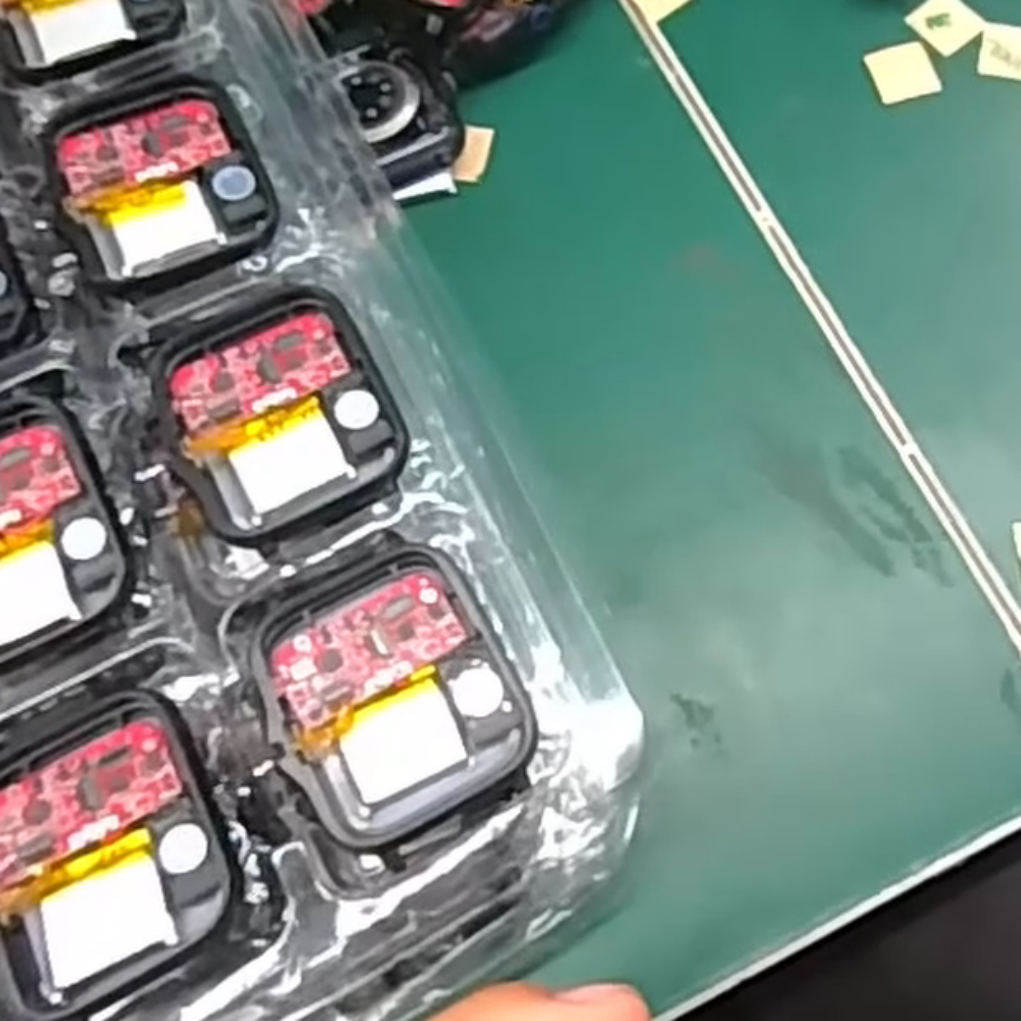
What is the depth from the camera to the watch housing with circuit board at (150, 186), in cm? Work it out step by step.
Edges: (65, 216), (258, 159)
Actual size parallel to the image plane ~ 3.9 cm
Apparent size = sqrt((258 - 65)**2 + (216 - 159)**2) = 201 px
Focal length ~ 1210 px
Distance = focal length * actual size / apparent size = 1210 * 3.9 / 201 = 23.5 cm
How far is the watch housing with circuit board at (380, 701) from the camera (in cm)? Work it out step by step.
Edges: (326, 589), (453, 815)
Actual size parallel to the image plane ~ 4.3 cm
Apparent size = sqrt((453 - 326)**2 + (815 - 589)**2) = 259 px
Distance = focal length * actual size / apparent size = 1210 * 4.3 / 259 = 20.1 cm
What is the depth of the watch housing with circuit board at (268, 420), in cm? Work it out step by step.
Edges: (184, 473), (383, 384)
Actual size parallel to the image plane ~ 3.9 cm
Apparent size = sqrt((383 - 184)**2 + (473 - 384)**2) = 218 px
Distance = focal length * actual size / apparent size = 1210 * 3.9 / 218 = 21.6 cm
